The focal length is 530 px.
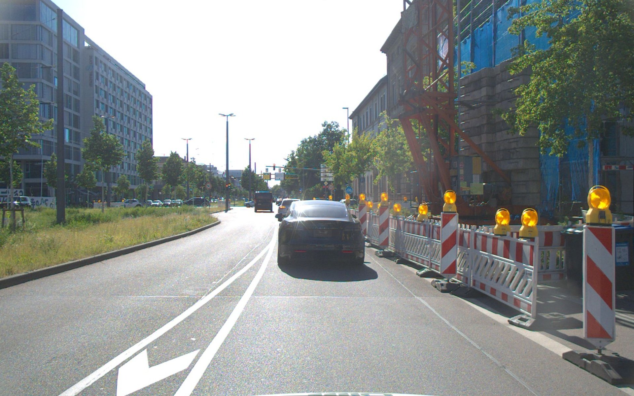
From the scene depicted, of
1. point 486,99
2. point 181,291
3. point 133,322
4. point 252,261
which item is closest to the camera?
point 133,322

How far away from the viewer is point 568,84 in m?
10.7

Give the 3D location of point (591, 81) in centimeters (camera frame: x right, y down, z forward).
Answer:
(524, -211, 1038)

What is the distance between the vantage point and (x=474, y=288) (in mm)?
8822

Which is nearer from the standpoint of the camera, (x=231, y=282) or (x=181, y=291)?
(x=181, y=291)

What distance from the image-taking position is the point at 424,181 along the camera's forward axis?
1594cm

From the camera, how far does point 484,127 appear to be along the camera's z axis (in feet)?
53.6

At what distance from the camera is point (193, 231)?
72.7 ft

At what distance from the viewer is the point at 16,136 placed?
19.9 meters

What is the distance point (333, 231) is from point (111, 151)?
877 inches

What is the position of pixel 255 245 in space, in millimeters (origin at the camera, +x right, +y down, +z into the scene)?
(-2155, 1542, 17113)

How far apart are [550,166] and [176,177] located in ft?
125

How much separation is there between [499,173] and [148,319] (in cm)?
1191

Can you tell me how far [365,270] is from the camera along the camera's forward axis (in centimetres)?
1146

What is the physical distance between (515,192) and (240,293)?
387 inches

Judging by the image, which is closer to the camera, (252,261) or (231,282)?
(231,282)

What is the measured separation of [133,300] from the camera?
7.85 meters

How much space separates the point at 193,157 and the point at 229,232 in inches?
1525

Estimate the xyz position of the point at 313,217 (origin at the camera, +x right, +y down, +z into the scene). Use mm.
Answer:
(-174, 464, 11283)

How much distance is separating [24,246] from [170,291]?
213 inches

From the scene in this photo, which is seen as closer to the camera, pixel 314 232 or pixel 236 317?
pixel 236 317

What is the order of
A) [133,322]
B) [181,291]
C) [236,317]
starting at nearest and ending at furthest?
[133,322] < [236,317] < [181,291]

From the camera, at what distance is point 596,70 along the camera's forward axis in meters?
10.2
